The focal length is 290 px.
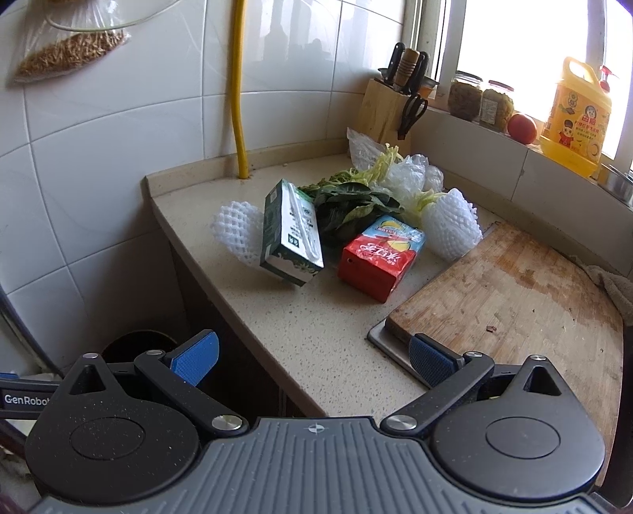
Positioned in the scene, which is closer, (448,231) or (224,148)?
(448,231)

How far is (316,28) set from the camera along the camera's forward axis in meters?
0.483

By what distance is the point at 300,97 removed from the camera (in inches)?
22.62

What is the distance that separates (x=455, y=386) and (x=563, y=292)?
1.307 ft

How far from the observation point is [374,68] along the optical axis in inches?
25.58

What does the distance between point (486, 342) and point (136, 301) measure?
635 millimetres

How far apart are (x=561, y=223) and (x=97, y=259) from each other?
910 mm

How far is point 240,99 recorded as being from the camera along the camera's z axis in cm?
48.7

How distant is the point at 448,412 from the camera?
0.200 feet

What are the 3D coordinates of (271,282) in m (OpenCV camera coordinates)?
(-0.050, 0.018, 0.319)

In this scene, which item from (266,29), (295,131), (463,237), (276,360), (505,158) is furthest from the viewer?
(295,131)

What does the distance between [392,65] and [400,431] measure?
679 millimetres

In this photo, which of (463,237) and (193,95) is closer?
(463,237)

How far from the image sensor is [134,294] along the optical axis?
21.35 inches

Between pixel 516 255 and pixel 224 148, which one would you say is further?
pixel 224 148

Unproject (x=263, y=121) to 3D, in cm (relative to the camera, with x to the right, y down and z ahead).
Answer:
(-11.3, -29.8, 55.0)

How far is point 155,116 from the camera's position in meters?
0.400

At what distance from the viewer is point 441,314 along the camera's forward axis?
27.1cm

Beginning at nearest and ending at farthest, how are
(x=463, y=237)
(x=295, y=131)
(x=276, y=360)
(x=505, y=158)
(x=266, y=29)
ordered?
(x=276, y=360)
(x=463, y=237)
(x=266, y=29)
(x=505, y=158)
(x=295, y=131)

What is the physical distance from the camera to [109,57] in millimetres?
281

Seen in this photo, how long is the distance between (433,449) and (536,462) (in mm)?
23

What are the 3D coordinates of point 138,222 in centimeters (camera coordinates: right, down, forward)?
(-33.9, -8.3, 48.1)

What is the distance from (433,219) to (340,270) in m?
0.154
